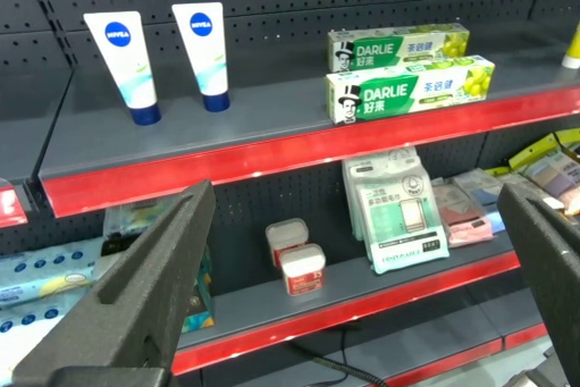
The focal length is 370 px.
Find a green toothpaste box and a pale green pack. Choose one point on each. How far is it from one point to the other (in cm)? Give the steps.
Green toothpaste box: pixel (370, 94), depth ≈ 45.4 cm
Pale green pack: pixel (405, 240), depth ≈ 81.7 cm
Difference across the image ≈ 23.8 cm
Depth difference = 81.7 − 45.4 = 36.3 cm
Distance = √(difference across the image² + depth difference²) = √(23.8² + 36.3²) = 43.4 cm
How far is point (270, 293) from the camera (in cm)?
81.2
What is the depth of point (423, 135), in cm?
50.2
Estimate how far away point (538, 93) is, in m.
0.536
